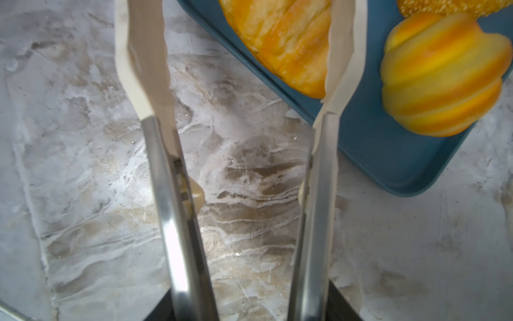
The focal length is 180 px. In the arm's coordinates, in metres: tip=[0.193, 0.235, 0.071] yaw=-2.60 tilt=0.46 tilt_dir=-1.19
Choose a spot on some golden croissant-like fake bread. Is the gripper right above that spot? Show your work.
Golden croissant-like fake bread: pixel (282, 29)
Spot straight below the gripper: (245, 222)
Offset right in the picture ≈ 0.021 m
Offset up in the picture ≈ 0.122 m
Picture right, in the arm's axes = (cos(yaw), sin(yaw)) = (cos(-2.60), sin(-2.60)) = (-0.857, -0.516)
Picture up, in the arm's axes = (-sin(yaw), cos(yaw)) = (0.516, -0.857)
Move = offset right · picture right + offset up · picture up = 0.021 · (-0.857, -0.516) + 0.122 · (0.516, -0.857) = (0.045, -0.115) m
Goal = tip + move = (0.193, 0.235) + (0.045, -0.115) = (0.238, 0.120) m
Distance to move = √(0.045² + (-0.115)²) = 0.123 m
Lined up (within 0.02 m)? 0.123 ≥ 0.02, so no
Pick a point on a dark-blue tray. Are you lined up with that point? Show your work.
Dark-blue tray: pixel (401, 158)
Spot straight below the gripper: (245, 222)
Offset right in the picture ≈ 0.141 m
Offset up in the picture ≈ 0.050 m
Picture right, in the arm's axes = (cos(yaw), sin(yaw)) = (cos(-2.60), sin(-2.60)) = (-0.857, -0.516)
Picture up, in the arm's axes = (-sin(yaw), cos(yaw)) = (0.516, -0.857)
Move = offset right · picture right + offset up · picture up = 0.141 · (-0.857, -0.516) + 0.050 · (0.516, -0.857) = (-0.095, -0.116) m
Goal = tip + move = (0.193, 0.235) + (-0.095, -0.116) = (0.098, 0.119) m
Distance to move = √((-0.095)² + (-0.116)²) = 0.150 m
Lined up (within 0.02 m)? 0.150 ≥ 0.02, so no
